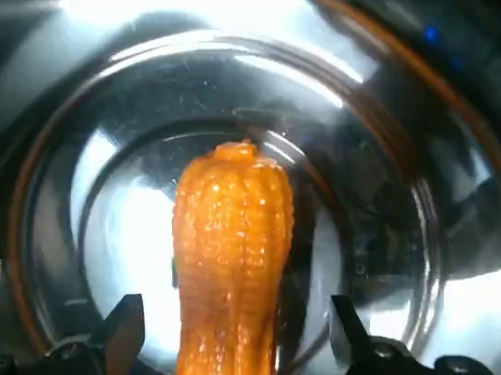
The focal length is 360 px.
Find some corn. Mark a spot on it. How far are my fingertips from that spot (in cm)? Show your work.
Where the fingertips would meet: pixel (239, 302), depth ≈ 15.6 cm
Corn: pixel (232, 241), depth ≈ 12.1 cm
Ahead = object depth - fingertip depth = 12.1 - 15.6 = -3.5 cm
Right of the fingertips ≈ 0.0 cm
Down from the fingertips ≈ -3.3 cm
Straight-line distance = √(ahead² + right² + down²) = √((-3.5)² + 0.0² + (-3.3)²) = 4.8 cm
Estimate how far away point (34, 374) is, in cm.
9.7
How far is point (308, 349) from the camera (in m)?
0.172
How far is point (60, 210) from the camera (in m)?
0.181
